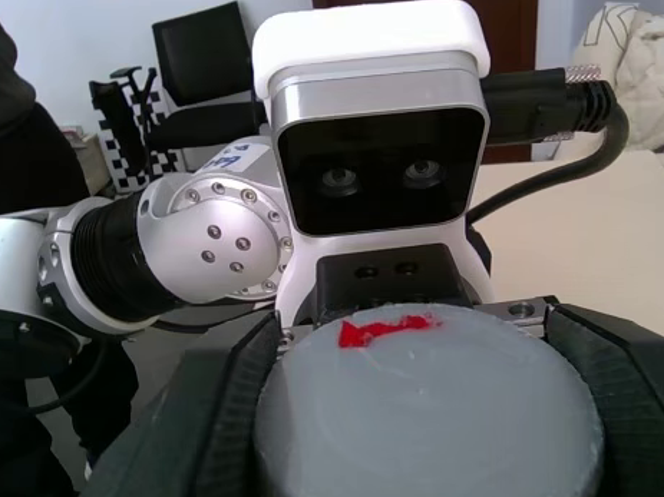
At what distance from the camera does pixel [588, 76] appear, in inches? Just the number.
4.6
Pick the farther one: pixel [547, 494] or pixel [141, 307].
pixel [141, 307]
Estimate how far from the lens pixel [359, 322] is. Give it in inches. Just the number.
3.5
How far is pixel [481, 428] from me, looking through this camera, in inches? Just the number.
2.7
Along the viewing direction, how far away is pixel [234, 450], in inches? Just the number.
2.7
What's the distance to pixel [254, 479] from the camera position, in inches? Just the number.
3.1
